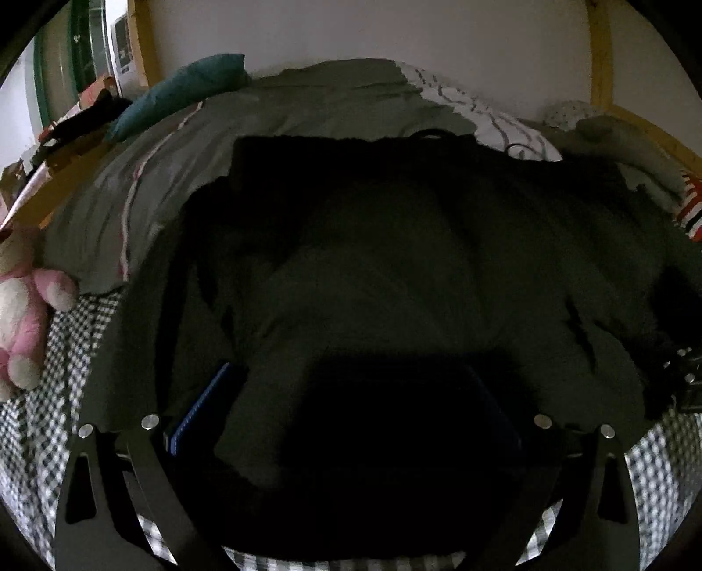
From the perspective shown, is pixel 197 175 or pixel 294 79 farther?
pixel 294 79

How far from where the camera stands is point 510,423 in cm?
6.6

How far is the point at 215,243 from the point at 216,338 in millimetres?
59

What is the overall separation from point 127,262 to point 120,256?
0.02 m

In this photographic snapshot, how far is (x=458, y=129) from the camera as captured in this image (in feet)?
0.86

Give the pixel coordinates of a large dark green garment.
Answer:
(395, 264)

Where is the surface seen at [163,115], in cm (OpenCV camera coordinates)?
(-43.2, -41.5, 41.0)

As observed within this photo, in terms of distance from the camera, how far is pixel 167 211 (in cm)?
25.2

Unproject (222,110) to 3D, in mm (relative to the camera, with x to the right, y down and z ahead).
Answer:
(-231, -334, 367)

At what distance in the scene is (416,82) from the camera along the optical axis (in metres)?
0.48

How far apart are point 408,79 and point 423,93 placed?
0.15m

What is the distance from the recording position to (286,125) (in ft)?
0.99

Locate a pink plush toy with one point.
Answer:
(22, 308)

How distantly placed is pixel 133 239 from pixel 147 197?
59 millimetres

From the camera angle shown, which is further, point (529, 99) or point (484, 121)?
point (529, 99)

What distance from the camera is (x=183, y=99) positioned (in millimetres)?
409

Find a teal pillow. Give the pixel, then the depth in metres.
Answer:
(176, 92), 0.395 metres

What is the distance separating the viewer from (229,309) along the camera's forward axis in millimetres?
122

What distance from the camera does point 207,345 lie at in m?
0.11

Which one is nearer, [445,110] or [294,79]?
[445,110]

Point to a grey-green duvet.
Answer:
[307,101]
